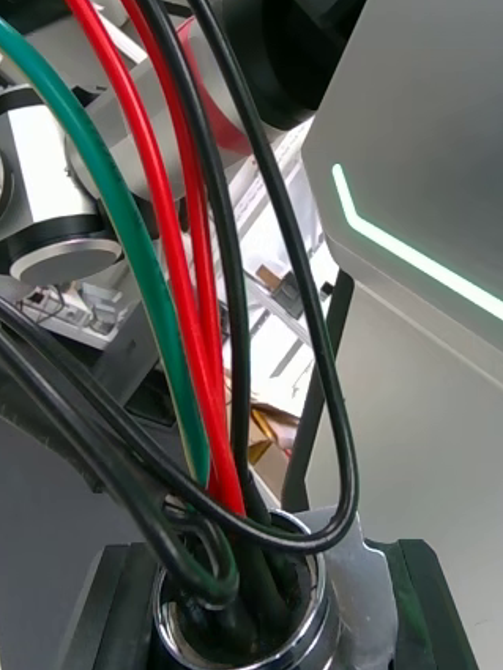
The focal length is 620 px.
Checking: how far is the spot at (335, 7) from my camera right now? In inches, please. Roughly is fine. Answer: 11 in.
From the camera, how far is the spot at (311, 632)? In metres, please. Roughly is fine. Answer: 0.09 m.
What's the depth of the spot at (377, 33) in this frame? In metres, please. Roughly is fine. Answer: 0.19 m.
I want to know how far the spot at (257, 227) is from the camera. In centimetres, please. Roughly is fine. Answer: 342 cm.
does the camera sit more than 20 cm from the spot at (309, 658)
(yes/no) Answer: No.
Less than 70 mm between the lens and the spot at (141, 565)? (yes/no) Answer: No.
